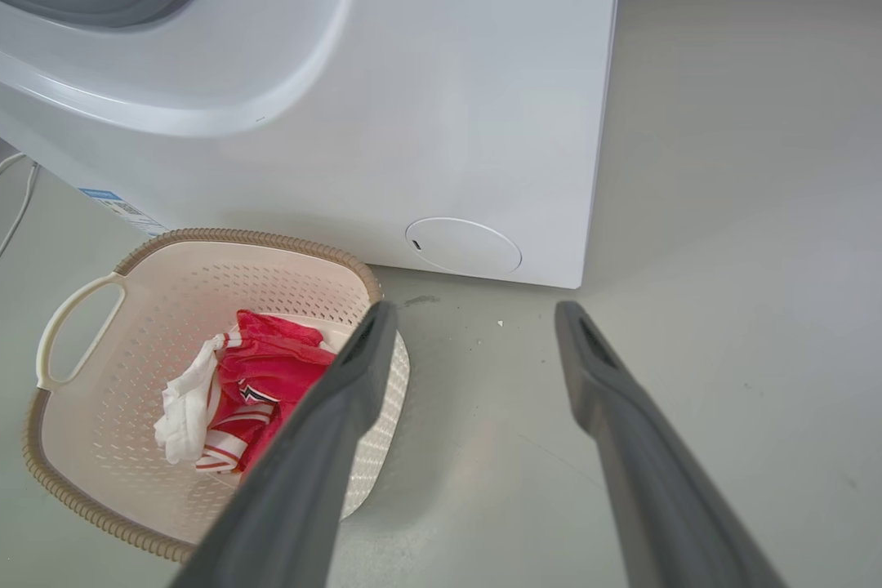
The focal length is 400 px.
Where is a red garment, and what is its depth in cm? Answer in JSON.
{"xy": [273, 364], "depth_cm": 36.1}
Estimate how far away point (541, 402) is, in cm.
40.0
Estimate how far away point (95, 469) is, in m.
0.33
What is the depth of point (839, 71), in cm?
50.6
